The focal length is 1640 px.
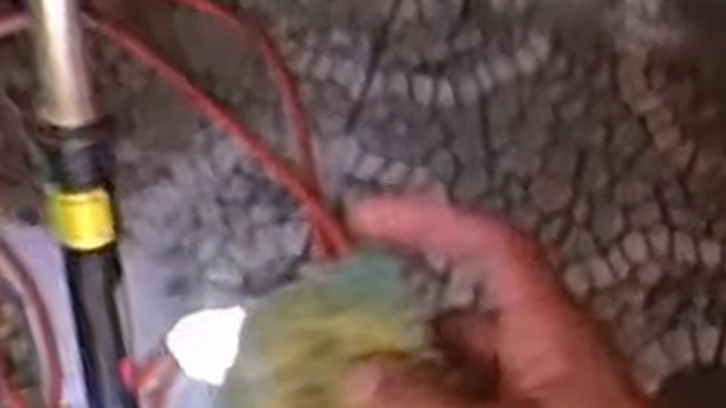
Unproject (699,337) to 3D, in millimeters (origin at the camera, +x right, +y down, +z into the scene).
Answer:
(318, 127, 1534)

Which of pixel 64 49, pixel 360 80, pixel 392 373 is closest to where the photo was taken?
pixel 392 373

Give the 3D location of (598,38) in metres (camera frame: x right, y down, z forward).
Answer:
(0.239, -0.168, 1.654)

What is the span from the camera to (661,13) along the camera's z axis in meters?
1.611

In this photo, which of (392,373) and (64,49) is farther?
(64,49)

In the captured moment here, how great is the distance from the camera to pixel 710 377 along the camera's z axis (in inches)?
60.04

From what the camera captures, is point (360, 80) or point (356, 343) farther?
point (360, 80)

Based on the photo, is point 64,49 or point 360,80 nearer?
point 64,49

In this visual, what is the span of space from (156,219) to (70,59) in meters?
0.779

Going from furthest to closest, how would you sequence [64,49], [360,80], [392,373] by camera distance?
[360,80]
[64,49]
[392,373]

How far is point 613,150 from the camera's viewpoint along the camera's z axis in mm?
1620

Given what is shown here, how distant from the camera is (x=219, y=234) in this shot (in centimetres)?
162.3

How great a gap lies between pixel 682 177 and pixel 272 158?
0.411m

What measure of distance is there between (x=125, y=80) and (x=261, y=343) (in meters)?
1.185

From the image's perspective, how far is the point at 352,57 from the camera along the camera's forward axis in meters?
1.706

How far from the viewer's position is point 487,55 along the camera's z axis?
5.530 ft

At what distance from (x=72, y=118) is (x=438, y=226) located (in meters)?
0.402

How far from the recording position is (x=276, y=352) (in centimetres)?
55.0

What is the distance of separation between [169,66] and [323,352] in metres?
1.190

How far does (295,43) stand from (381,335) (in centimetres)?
117.4

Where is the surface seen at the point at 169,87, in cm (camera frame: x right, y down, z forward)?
(-19.6, -11.9, 169.4)

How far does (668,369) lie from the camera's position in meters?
1.538

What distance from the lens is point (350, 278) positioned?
21.48 inches
